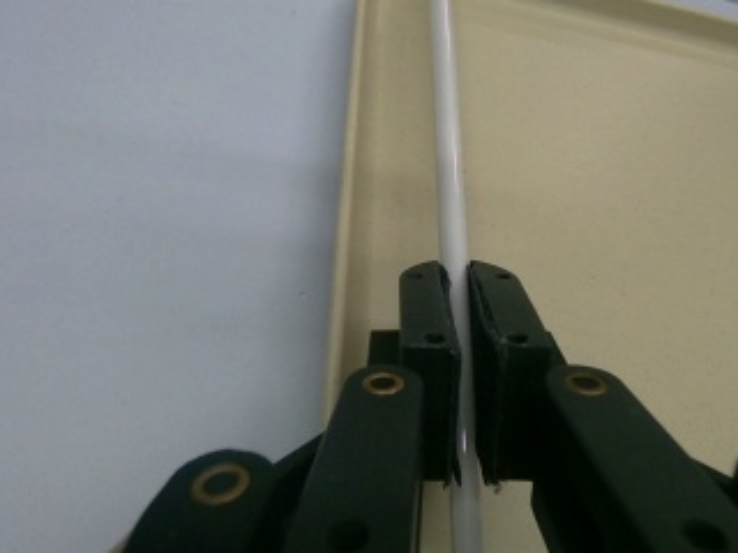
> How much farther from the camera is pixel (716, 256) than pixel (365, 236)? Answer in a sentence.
The depth of pixel (716, 256) exceeds that of pixel (365, 236) by 2.1 centimeters.
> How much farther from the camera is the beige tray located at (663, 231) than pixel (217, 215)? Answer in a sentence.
The depth of the beige tray located at (663, 231) exceeds that of pixel (217, 215) by 2.6 centimeters.
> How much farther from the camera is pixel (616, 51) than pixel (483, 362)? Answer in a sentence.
The depth of pixel (616, 51) exceeds that of pixel (483, 362) by 12.1 centimeters.
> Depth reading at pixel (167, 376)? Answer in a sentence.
Looking through the camera, pixel (167, 376) is about 10.6 centimeters away.
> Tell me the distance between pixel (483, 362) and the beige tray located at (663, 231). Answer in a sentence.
The segment joining pixel (483, 362) and the beige tray located at (663, 231) has a length of 10.9 centimeters.
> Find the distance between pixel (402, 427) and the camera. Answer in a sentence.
The camera sees pixel (402, 427) at a depth of 6.0 centimeters.
